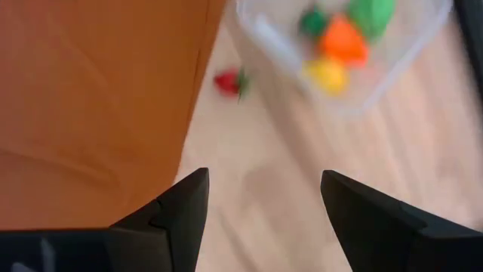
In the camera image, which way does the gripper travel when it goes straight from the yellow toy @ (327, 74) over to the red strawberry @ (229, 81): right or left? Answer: left
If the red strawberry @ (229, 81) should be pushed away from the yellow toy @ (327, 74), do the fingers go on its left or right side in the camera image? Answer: right
